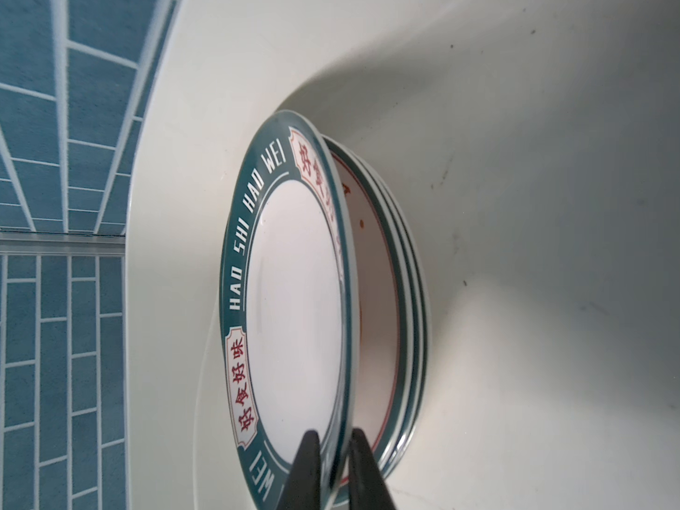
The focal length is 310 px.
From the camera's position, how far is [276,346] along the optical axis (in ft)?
0.59

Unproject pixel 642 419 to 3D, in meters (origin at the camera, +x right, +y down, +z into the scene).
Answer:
(0.080, 0.041, 0.085)

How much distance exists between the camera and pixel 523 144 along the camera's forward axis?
10.8cm

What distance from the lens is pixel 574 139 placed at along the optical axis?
9.8cm

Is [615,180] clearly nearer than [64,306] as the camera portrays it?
Yes

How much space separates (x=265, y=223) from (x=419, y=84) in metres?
0.10

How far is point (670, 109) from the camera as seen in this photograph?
0.08 m

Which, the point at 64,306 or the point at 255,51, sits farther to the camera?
the point at 64,306

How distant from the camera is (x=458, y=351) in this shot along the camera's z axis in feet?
0.41

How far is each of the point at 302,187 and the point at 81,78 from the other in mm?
183

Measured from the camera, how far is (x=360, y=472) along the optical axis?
0.07m

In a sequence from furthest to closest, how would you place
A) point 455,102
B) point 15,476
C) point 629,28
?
point 15,476 → point 455,102 → point 629,28

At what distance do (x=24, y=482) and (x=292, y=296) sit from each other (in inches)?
25.45

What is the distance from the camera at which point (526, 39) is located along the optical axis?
106mm

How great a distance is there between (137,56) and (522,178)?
224mm

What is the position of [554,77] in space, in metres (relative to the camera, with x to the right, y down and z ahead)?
(0.066, -0.051, 0.101)

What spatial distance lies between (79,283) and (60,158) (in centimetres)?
35.8

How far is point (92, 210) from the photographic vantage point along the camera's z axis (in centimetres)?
44.5

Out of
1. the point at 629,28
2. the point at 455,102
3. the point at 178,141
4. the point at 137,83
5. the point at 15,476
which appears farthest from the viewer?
the point at 15,476

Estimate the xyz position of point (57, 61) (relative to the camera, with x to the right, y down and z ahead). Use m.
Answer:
(-0.173, -0.110, 0.189)

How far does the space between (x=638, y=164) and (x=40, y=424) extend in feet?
2.49

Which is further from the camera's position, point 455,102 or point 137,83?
point 137,83

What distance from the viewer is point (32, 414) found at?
489 millimetres
